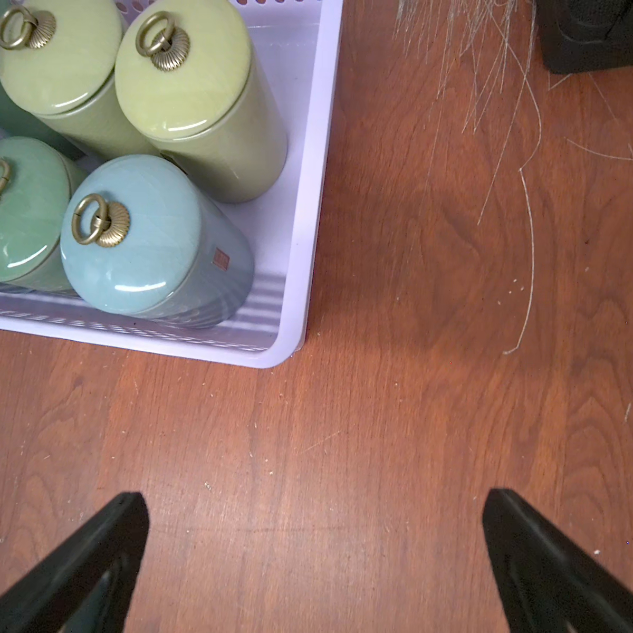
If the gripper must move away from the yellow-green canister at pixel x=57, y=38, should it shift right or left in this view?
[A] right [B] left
A
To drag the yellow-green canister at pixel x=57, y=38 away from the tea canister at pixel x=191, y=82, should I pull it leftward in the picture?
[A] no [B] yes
B
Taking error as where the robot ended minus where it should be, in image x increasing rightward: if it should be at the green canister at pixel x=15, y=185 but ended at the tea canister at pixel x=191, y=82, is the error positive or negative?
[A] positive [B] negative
A
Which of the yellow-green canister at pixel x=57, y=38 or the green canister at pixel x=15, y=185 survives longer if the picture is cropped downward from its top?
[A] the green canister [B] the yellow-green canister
A
